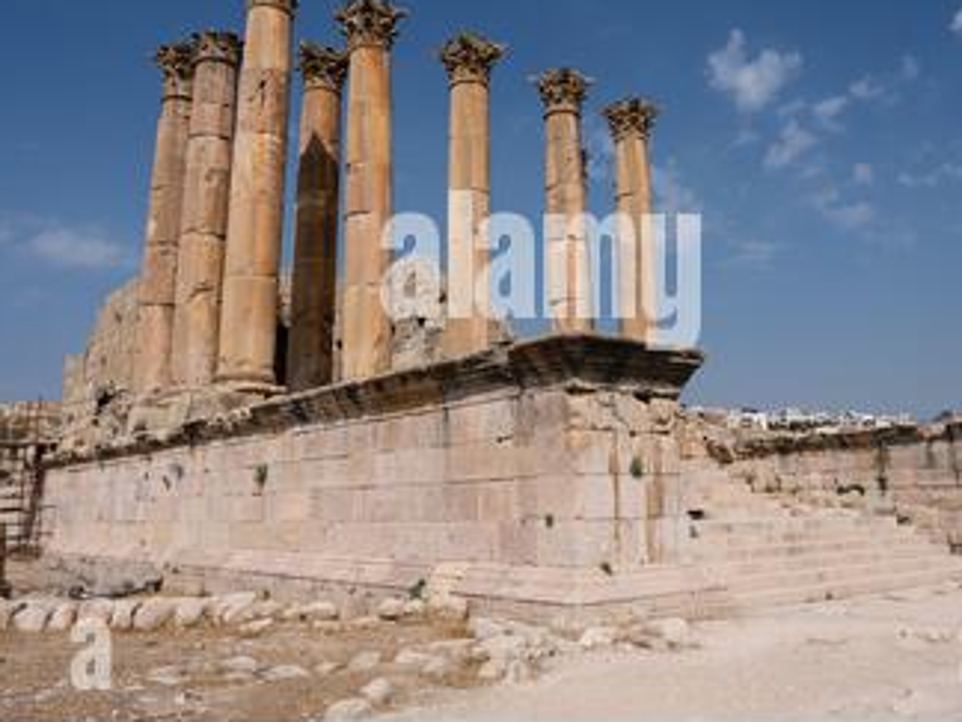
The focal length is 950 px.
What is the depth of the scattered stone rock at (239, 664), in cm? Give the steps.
Endpoints: (217, 665), (263, 665)
Real span: about 31.0 cm
Span in pixels = 263 - 217 = 46 px
Distance = focal length * real span / span in pixels = 950 * 31.0 / 46 = 640.2 cm
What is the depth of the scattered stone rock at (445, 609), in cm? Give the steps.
Endpoints: (426, 608), (470, 610)
Real span: about 37.2 cm
Span in pixels = sqrt((470 - 426)^2 + (610 - 608)^2) = 44 px
Distance = focal length * real span / span in pixels = 950 * 37.2 / 44 = 803.2 cm
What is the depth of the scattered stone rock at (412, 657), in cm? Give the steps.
Endpoints: (395, 654), (436, 660)
Real span: about 26.8 cm
Span in pixels = sqrt((436 - 395)^2 + (660 - 654)^2) = 41 px
Distance = focal length * real span / span in pixels = 950 * 26.8 / 41 = 621.0 cm
